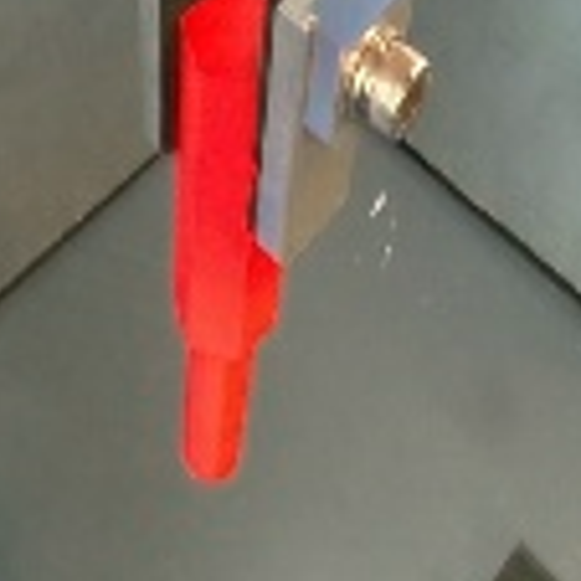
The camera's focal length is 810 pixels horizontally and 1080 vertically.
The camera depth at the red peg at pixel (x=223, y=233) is 6.3 inches.
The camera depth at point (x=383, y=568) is 16.0 inches.
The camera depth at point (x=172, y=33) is 5.7 inches.
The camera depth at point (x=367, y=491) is 16.7 inches.
